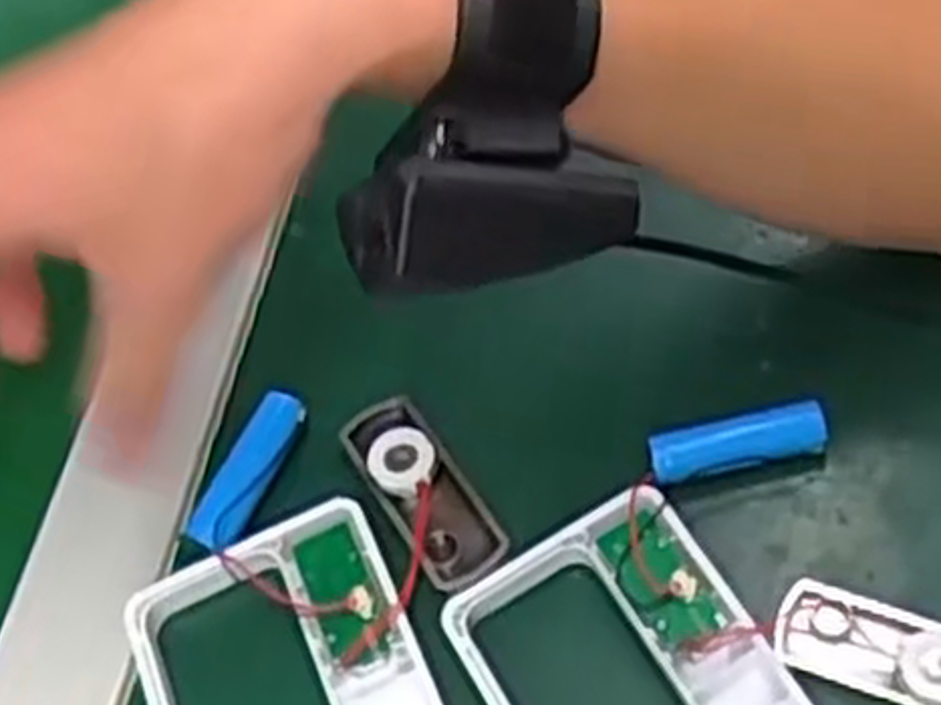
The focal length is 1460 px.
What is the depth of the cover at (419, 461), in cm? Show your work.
Opposite edges: (364, 408), (479, 579)
Physical size ≈ 5.7 cm
Size in the image = √((479 - 364)² + (579 - 408)²) = 206 px
Depth = focal length × physical size / size in the image = 1460 × 5.7 / 206 = 40.4 cm
